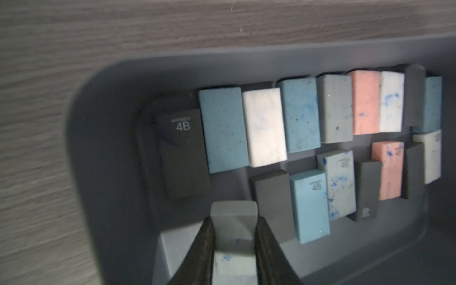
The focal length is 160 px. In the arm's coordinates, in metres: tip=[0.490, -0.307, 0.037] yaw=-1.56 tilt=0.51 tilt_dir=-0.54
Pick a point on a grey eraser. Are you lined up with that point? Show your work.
Grey eraser: at (233, 237)
Where the gripper would land: (232, 227)
Offset right in the picture ≈ -0.003 m
Offset up in the picture ≈ 0.003 m
Picture right, in the arm's axes = (cos(yaw), sin(yaw)) = (cos(-1.56), sin(-1.56)) = (0.011, -1.000)
Picture up, in the arm's axes = (-sin(yaw), cos(yaw)) = (1.000, 0.011)
Move = offset right × picture right + offset up × picture up = -0.003 × (0.011, -1.000) + 0.003 × (1.000, 0.011) = (0.003, 0.003) m
New position = tip + move = (0.490, -0.307) + (0.003, 0.003) = (0.493, -0.304) m
Length of the move = √(0.003² + 0.003²) = 0.004 m
Lined up (within 0.02 m)? 0.004 < 0.02, so yes
